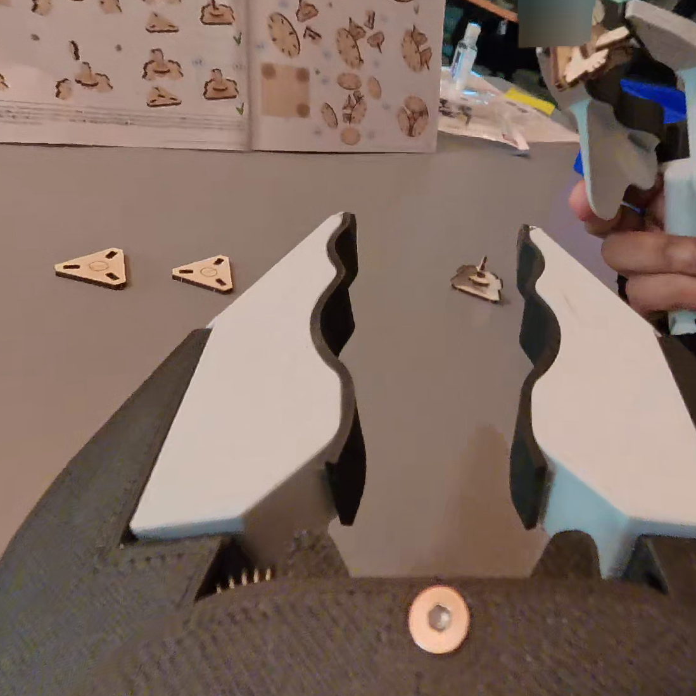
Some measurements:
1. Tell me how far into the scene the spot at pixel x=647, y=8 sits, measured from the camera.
Around 12.8 centimetres.
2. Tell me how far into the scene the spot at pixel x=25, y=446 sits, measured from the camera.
Around 19.6 centimetres.
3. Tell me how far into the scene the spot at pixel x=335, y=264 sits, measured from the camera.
Around 11.2 centimetres.
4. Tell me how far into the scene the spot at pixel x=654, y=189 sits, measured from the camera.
Around 21.6 centimetres.
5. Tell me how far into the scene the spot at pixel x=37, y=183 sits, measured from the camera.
Around 30.6 centimetres.
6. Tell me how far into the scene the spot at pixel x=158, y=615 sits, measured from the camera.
Around 6.4 centimetres.
